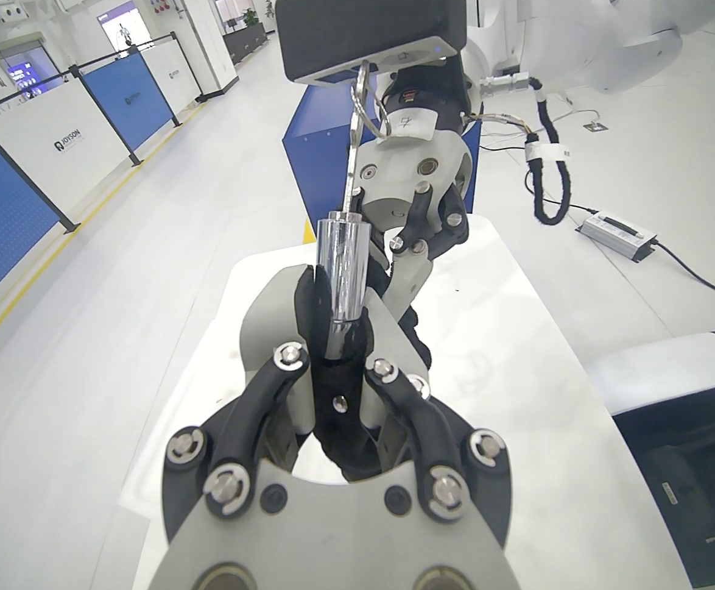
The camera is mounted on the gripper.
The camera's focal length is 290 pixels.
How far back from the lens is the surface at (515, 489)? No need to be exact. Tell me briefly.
Roughly 0.32 meters.

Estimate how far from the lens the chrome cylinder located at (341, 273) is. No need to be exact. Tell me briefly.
It's 0.11 meters away.

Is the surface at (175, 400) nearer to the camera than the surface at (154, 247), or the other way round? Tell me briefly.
The closer one is the surface at (175, 400).

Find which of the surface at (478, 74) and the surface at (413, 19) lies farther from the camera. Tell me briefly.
Looks like the surface at (478, 74).

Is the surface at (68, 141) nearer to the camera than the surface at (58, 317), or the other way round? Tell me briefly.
The surface at (58, 317), I think.

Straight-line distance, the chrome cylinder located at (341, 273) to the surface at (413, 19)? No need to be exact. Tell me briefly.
That's roughly 0.08 meters.

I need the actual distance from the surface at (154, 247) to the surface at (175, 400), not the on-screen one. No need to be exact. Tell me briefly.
Just about 2.06 meters.

